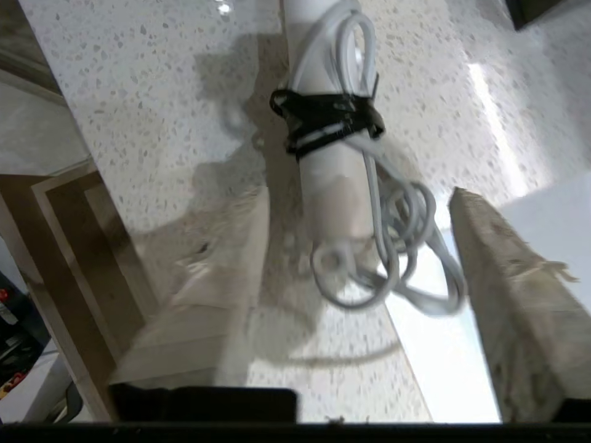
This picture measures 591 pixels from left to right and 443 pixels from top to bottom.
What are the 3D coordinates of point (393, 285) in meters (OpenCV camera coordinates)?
(0.048, 0.031, 0.190)

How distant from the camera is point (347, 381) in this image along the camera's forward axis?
0.246 m

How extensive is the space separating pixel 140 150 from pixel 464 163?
19.6 cm

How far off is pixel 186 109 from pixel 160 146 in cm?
2.6

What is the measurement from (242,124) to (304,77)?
0.067 meters

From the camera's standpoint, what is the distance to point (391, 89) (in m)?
0.238

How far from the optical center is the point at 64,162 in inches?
40.58

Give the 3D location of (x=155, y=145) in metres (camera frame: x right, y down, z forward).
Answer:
(-0.083, -0.045, 0.244)

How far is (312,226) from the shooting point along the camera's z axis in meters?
0.189

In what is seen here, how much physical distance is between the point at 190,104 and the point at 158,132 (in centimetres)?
2.5

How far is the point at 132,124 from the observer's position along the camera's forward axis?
24.4cm

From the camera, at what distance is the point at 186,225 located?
0.806 ft

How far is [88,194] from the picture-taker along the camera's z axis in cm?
76.7

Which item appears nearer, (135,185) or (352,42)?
(352,42)

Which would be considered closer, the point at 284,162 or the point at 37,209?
the point at 284,162

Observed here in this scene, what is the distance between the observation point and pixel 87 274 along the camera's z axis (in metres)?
0.704

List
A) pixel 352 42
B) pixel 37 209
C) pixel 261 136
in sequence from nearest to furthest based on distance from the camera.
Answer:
pixel 352 42 < pixel 261 136 < pixel 37 209
